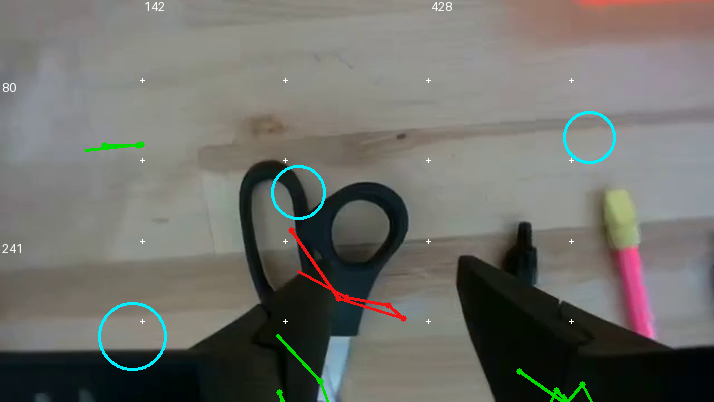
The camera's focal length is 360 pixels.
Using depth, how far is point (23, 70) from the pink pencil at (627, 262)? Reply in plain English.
About 28.1 centimetres.
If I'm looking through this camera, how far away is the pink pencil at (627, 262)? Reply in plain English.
It's about 15.9 centimetres away.
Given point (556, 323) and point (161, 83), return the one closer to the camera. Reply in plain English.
I'd say point (556, 323).
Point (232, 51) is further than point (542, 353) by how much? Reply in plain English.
8.8 centimetres farther.
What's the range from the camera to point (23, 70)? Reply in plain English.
Roughly 15.9 centimetres from the viewpoint.
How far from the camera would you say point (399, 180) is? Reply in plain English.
Looks like 15.9 centimetres.
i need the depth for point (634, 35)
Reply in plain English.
Roughly 14.3 centimetres from the viewpoint.
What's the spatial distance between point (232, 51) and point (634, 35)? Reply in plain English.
Estimated: 16.4 centimetres.
